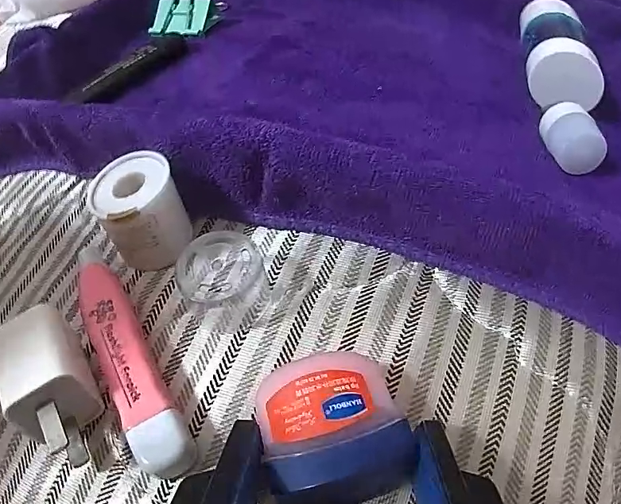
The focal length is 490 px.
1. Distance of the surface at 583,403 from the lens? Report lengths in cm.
12.0 centimetres
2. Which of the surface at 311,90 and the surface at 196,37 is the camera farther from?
the surface at 196,37
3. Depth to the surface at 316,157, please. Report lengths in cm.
14.3 centimetres
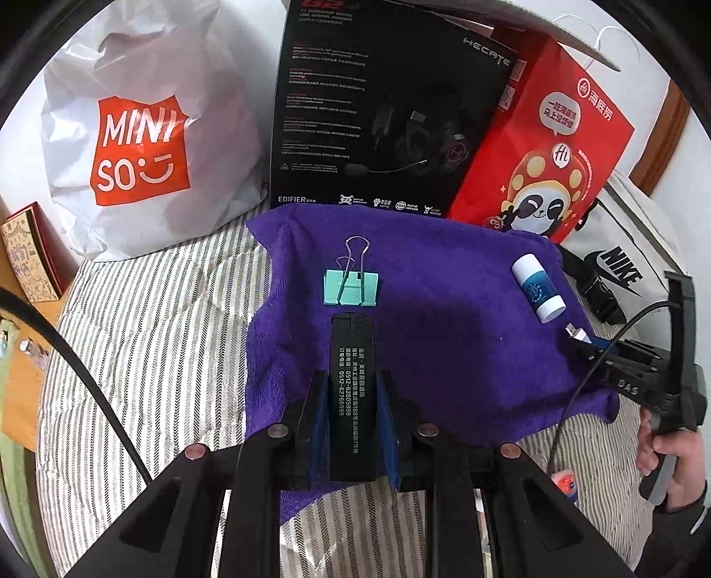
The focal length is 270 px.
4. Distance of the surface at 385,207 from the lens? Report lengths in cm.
29.1 centimetres
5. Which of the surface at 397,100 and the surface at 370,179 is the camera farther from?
the surface at 370,179
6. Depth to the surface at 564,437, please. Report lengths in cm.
18.5 centimetres
